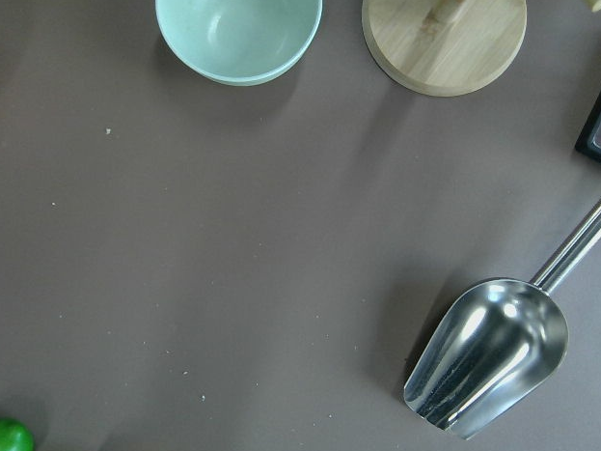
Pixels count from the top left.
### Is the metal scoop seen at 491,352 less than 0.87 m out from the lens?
yes

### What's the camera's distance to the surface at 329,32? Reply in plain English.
The depth is 0.417 m.

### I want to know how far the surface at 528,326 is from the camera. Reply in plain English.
Roughly 0.373 m from the viewpoint.

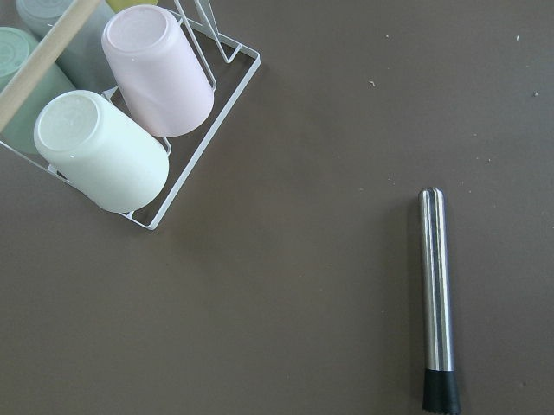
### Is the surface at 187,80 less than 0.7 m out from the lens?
yes

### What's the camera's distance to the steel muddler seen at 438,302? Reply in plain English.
The depth is 0.373 m.

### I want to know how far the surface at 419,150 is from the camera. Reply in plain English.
Roughly 0.429 m from the viewpoint.

